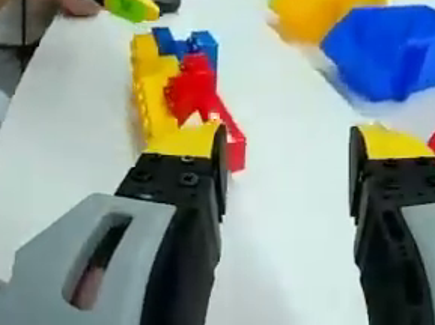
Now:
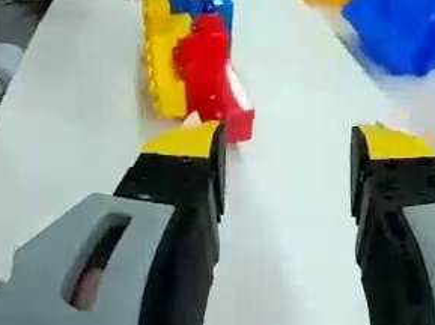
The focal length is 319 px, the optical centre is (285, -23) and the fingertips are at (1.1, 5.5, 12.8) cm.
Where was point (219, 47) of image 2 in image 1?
[206, 84]
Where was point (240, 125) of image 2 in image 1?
[233, 154]
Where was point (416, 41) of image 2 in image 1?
[393, 67]
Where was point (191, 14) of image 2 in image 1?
[178, 55]
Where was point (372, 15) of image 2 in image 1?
[350, 46]
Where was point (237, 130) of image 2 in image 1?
[231, 158]
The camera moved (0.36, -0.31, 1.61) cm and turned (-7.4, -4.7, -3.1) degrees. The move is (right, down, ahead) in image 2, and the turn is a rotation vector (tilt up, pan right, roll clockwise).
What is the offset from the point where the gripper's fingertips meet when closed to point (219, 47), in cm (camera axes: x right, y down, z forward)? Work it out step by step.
In image 1: (206, 84)
Lens distortion: too large to triangulate
Estimated depth ≈ 22.3 cm
Right of the camera ≈ -4.8 cm
Down from the camera ≈ 5.1 cm
From the fingertips = (right, down, depth) - fingertips = (-4.8, 5.1, 22.3) - (1.1, 5.5, 12.8) = (-5.9, -0.4, 9.5) cm
Between the fingers? no
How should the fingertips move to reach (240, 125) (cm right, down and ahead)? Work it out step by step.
In image 1: (233, 154)
Lens distortion: too large to triangulate
Estimated depth ≈ 19.2 cm
Right of the camera ≈ -3.0 cm
Down from the camera ≈ 9.8 cm
From the fingertips = (right, down, depth) - fingertips = (-3.0, 9.8, 19.2) - (1.1, 5.5, 12.8) = (-4.1, 4.3, 6.4) cm
Between the fingers? no
